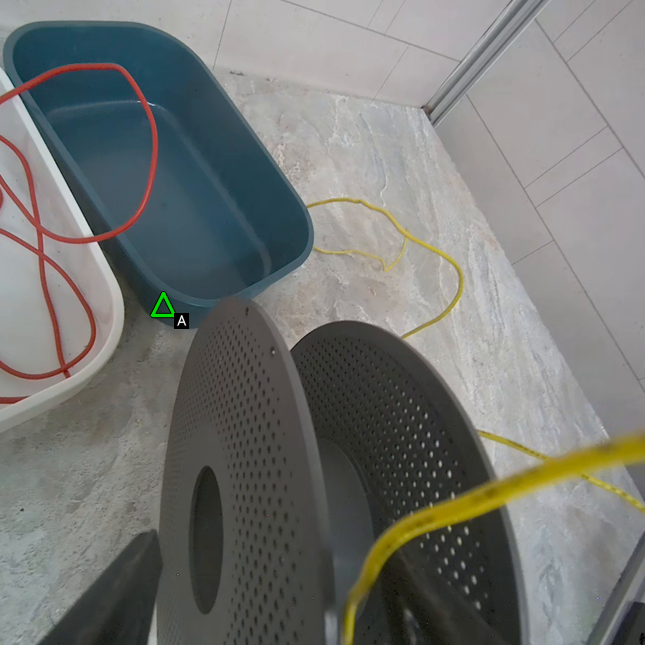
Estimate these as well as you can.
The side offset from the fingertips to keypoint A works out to 2.8 inches left.
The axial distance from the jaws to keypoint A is 6.8 inches.
